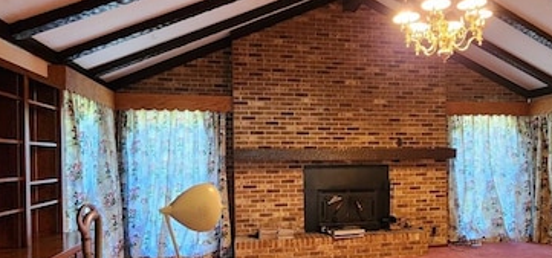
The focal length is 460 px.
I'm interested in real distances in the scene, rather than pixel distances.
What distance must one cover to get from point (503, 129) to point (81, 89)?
211 inches

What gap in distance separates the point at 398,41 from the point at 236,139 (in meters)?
2.51

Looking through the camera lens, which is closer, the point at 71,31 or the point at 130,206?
the point at 71,31

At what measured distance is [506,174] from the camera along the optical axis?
6.28 meters

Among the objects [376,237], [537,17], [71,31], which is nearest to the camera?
[71,31]

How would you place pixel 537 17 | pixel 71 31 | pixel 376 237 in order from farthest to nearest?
1. pixel 376 237
2. pixel 537 17
3. pixel 71 31

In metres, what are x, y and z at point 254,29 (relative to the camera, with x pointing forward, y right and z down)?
(5.86, -0.24, -1.20)

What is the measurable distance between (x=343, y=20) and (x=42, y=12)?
3732 millimetres

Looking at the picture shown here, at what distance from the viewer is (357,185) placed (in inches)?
230

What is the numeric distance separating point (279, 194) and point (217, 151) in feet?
3.00

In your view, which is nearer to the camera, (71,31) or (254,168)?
(71,31)

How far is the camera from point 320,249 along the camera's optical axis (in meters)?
5.35

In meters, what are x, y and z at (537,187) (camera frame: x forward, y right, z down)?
(6.13, 3.67, 0.81)

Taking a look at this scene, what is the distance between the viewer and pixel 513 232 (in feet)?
20.3

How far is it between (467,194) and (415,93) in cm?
161

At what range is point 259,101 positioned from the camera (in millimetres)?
5791

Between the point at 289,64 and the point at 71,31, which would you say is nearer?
the point at 71,31

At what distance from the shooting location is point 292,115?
19.2ft

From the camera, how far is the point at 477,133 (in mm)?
6323

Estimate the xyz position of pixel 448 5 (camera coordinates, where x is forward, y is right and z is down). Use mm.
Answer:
(3175, 1200, -854)

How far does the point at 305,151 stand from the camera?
221 inches

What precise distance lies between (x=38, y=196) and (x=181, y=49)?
93.0 inches

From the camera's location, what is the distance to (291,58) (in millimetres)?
5909
